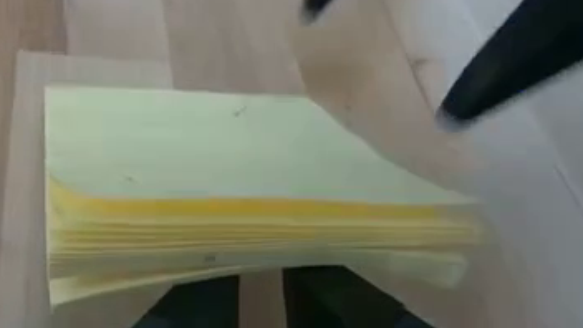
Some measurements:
Need the closer of the spot at pixel (560, 10) and the spot at pixel (368, 68) to the camera. Reply in plain English. Comparing the spot at pixel (560, 10) and the spot at pixel (368, 68), the smaller distance from the camera belongs to the spot at pixel (560, 10).
Measure the straight-line distance from the spot at pixel (441, 118) to the spot at pixel (461, 143). [mm] Reply in plain English. The spot at pixel (441, 118) and the spot at pixel (461, 143) are 11 mm apart.
Please estimate how far the spot at pixel (86, 143) lies from the spot at pixel (292, 30). [mm] Reply in plain English. From the spot at pixel (86, 143) to the spot at pixel (292, 30) it is 99 mm.
Estimate how far from the lens the spot at pixel (461, 143) is. [mm] Reply in plain English. The spot at pixel (461, 143) has a depth from the camera of 186 mm.
